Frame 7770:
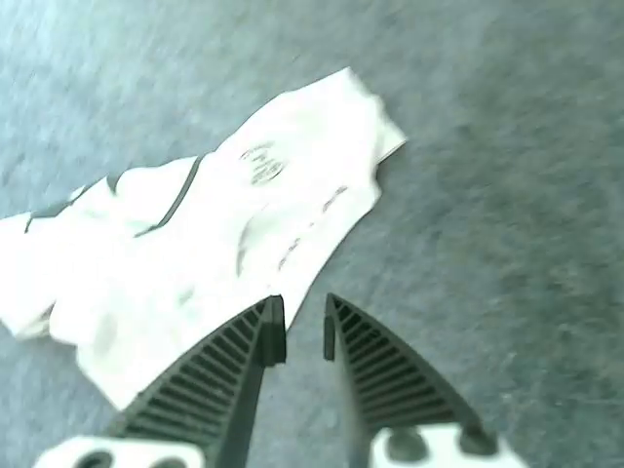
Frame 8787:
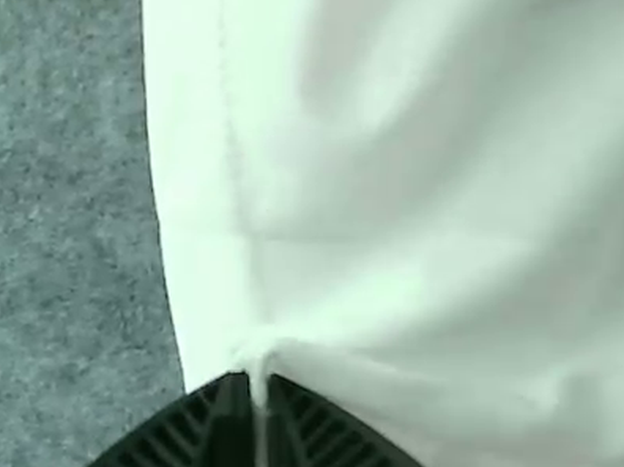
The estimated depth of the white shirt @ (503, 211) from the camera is 12.7 centimetres.
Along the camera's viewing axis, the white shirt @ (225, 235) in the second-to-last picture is 28.1 centimetres out.
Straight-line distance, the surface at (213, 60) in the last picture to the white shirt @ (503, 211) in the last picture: 5.9 centimetres.
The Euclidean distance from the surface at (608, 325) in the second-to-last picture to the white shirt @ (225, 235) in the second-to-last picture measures 24.2 centimetres.
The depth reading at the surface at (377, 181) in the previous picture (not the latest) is 27.5 centimetres.
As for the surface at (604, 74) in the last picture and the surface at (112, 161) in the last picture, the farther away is the surface at (112, 161) in the last picture.
